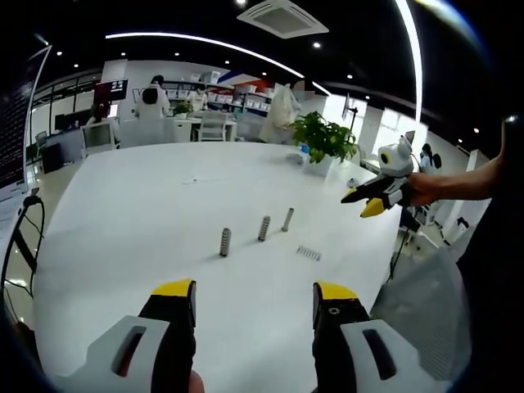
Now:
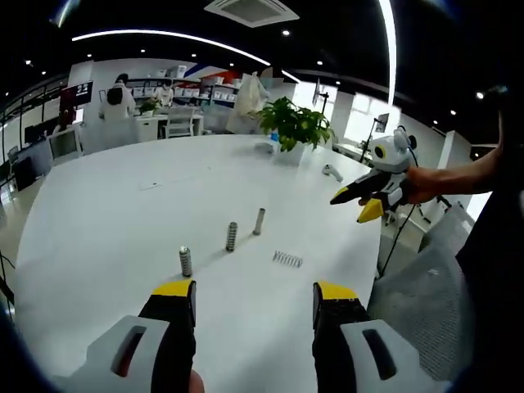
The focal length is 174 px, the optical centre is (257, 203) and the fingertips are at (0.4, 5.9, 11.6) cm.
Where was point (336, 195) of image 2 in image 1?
[347, 195]
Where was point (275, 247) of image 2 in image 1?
[299, 242]
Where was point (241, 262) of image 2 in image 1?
[269, 252]
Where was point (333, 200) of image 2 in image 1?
[344, 199]
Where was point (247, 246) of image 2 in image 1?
[275, 239]
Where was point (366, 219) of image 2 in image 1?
[368, 215]
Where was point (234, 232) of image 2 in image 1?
[267, 224]
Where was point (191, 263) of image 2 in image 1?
[230, 244]
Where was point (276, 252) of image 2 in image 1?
[299, 246]
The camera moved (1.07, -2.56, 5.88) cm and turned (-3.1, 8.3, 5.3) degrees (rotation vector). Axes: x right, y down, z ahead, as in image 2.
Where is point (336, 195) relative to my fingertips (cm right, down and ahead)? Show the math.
Same point in image 1: (347, 195)
Lens distortion: too large to triangulate
Depth ≈ 31.9 cm
Right of the camera ≈ 15.7 cm
Down from the camera ≈ -1.7 cm
Offset = (right, down, depth) - fingertips = (15.7, -1.7, 31.9) - (0.4, 5.9, 11.6) = (15.3, -7.6, 20.3) cm
If I closed now, would that point be between the fingertips? no
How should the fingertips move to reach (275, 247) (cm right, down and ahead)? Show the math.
Same point in image 1: (299, 242)
Lens distortion: small
With the camera's turn undone = (299, 242) rotated by (3.1, -8.3, -5.3) degrees = (276, 229)
Disparity in y = 229 - 247 = -18 px
Pixels from centre = 229 - 203 = 26 px
Depth = (focal length · move down - pixels from centre · move ahead) / disparity = (174 · (-2.56) - 26 · 5.88) / (-18) = (-445.44 - 152.88) / (-18) = -598.32 / (-18) = 33.2 cm
Right of the camera ≈ 3.5 cm
Down from the camera ≈ 8.6 cm
Offset = (right, down, depth) - fingertips = (3.5, 8.6, 33.2) - (0.4, 5.9, 11.6) = (3.1, 2.7, 21.6) cm
If I closed now, would that point be between the fingertips? no
